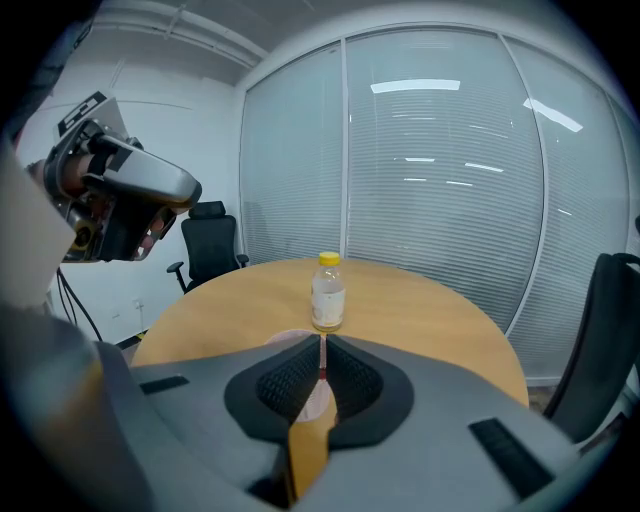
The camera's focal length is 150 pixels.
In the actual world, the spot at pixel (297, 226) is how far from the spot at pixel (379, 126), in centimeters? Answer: Approximately 81.2 cm
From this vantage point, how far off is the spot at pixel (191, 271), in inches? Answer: Approximately 46.8 in
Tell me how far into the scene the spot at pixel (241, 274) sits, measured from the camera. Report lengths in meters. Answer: Approximately 0.622 m
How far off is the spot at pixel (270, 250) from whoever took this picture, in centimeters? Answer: Approximately 129.5 cm
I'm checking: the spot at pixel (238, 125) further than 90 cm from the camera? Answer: Yes
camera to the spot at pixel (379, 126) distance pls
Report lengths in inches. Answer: Approximately 24.7 in
